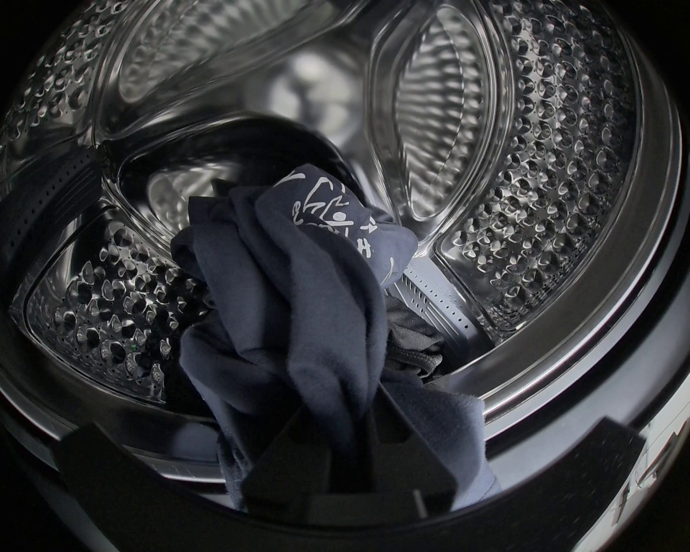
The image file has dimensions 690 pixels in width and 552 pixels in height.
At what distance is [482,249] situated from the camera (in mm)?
225

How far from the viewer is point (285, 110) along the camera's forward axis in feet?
0.396

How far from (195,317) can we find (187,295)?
35mm

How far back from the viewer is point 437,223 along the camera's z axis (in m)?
0.271

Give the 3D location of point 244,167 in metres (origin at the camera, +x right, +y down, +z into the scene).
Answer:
(-0.104, -0.114, 0.164)

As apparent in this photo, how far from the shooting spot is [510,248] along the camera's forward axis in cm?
19.0

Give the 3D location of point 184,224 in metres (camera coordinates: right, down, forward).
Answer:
(-0.200, -0.064, 0.184)

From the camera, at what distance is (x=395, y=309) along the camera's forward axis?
0.622ft

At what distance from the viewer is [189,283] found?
19.8 cm

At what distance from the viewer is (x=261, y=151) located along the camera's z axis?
15.3 cm

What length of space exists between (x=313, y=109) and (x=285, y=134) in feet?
0.112

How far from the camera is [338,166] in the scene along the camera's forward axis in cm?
17.1

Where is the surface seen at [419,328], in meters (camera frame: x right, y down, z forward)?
(0.074, 0.051, 0.169)

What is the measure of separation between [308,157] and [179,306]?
0.736 ft

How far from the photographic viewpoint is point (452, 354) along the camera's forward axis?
18.1cm
